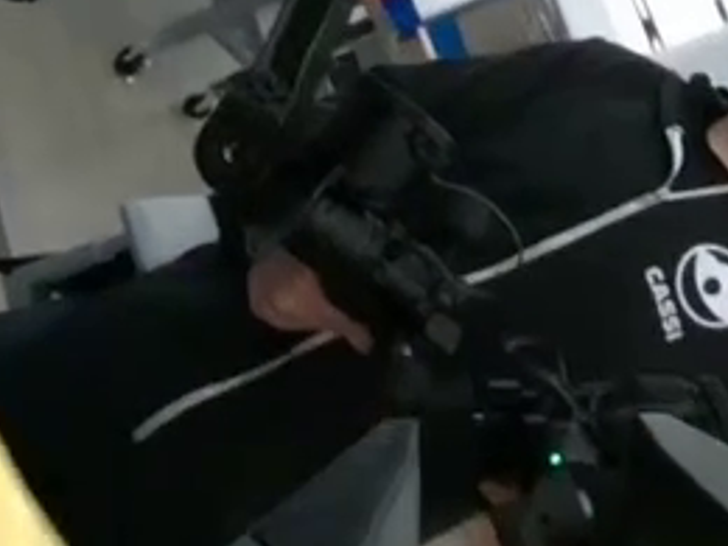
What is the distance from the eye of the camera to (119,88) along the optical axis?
344.1cm

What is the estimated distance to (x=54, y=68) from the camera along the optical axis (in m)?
3.002

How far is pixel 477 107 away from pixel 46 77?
2.403 metres

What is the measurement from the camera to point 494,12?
4.810 metres

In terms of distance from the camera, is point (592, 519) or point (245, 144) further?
point (245, 144)

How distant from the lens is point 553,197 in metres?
0.777

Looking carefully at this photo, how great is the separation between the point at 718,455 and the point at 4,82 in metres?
2.835

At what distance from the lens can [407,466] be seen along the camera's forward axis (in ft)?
0.309

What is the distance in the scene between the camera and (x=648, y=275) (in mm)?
750

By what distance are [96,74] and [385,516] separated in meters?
3.425

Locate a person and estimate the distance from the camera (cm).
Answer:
[653, 278], 74.9 cm

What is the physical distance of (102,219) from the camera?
115.39 inches

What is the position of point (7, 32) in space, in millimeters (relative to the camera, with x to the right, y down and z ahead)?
(-1055, -715, 2786)

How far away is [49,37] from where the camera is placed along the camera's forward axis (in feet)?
9.957

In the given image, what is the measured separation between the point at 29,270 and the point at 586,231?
39.52 inches

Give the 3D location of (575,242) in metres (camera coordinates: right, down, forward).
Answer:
(0.181, -0.026, 0.761)
